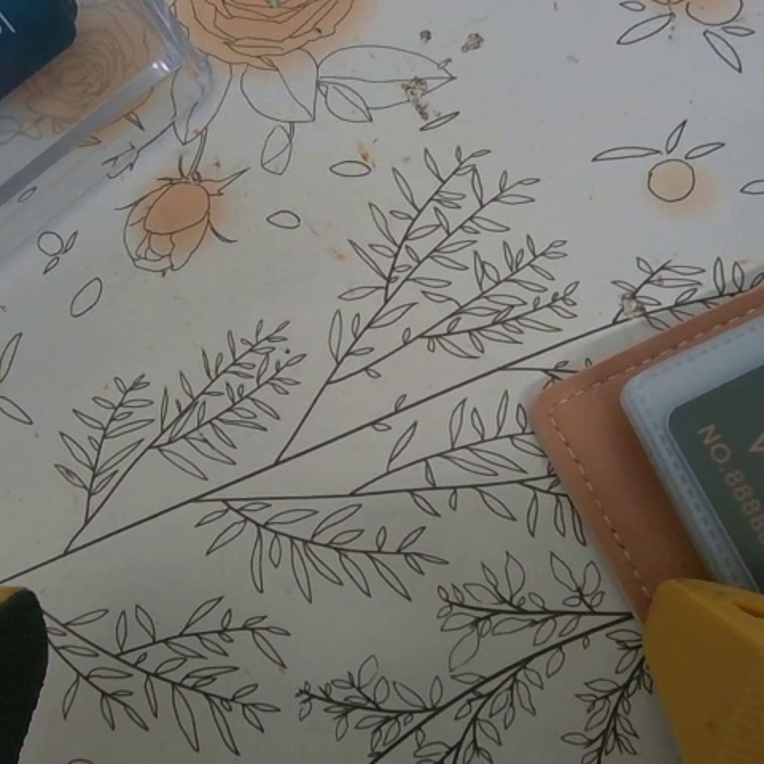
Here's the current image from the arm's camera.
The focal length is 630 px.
If the right half of the photo were blacked out, could you still see the dark green VIP credit card seen at 760,438?
no
Would light from a torch held at the dark green VIP credit card seen at 760,438 have to travel right or left across the picture to reach the wallet seen at 580,420?
left
With the camera turning leftward, would whatever is at the centre of the current view leave the shot later or earlier than the wallet seen at 580,420?
later
